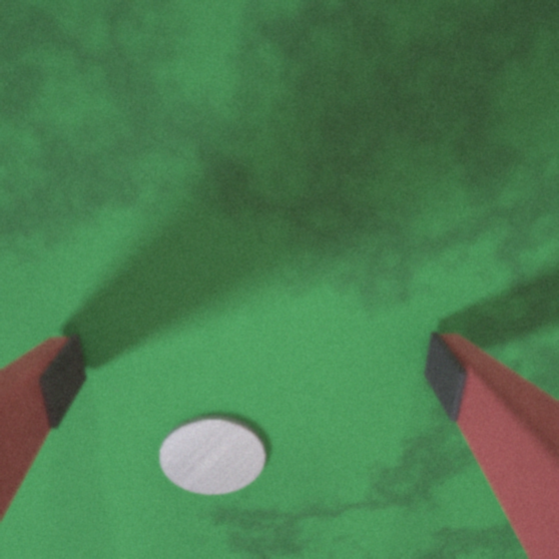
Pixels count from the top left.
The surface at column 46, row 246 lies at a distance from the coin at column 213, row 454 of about 6.1 centimetres.
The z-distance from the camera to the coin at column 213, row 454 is 10.8 centimetres.
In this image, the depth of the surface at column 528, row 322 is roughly 9.8 centimetres.
